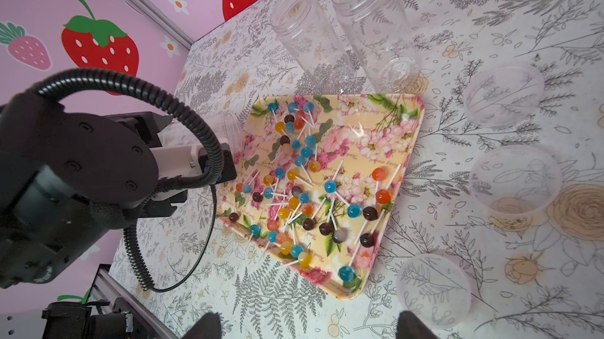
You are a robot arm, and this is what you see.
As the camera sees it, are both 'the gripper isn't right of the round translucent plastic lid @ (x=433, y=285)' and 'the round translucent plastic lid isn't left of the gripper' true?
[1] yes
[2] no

1

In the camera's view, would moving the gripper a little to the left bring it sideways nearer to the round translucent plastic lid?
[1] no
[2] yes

1

